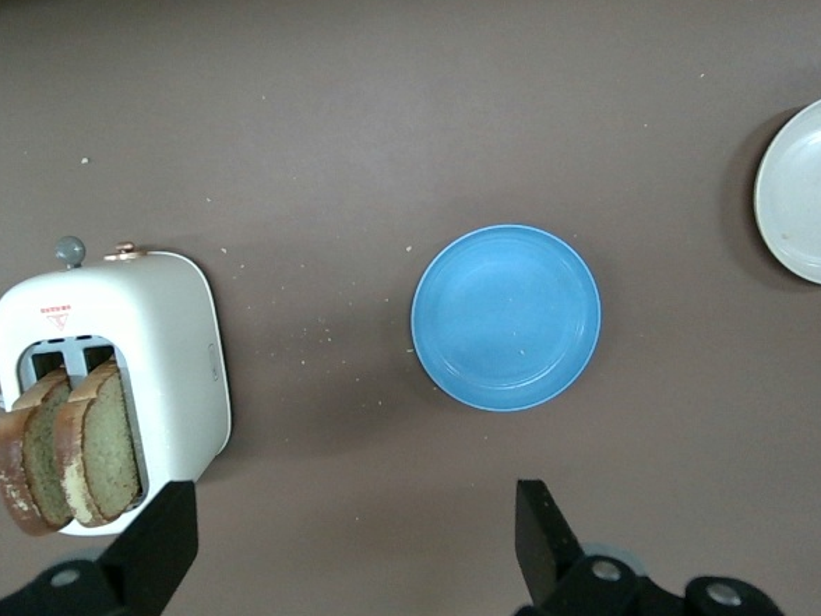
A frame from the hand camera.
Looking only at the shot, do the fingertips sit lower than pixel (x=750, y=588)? No.
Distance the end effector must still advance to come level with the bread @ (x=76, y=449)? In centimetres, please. 19.5 cm or so.
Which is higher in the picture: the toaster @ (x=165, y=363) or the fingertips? The toaster @ (x=165, y=363) is higher in the picture.
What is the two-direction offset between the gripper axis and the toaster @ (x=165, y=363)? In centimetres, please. It's 17.7 cm to the left and 2.6 cm down.
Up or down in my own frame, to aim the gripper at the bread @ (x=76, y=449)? In the gripper frame, the vertical direction toward the bread @ (x=76, y=449) is down.
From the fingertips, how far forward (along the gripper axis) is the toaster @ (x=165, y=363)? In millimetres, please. 278 mm.
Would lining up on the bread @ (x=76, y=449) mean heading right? No
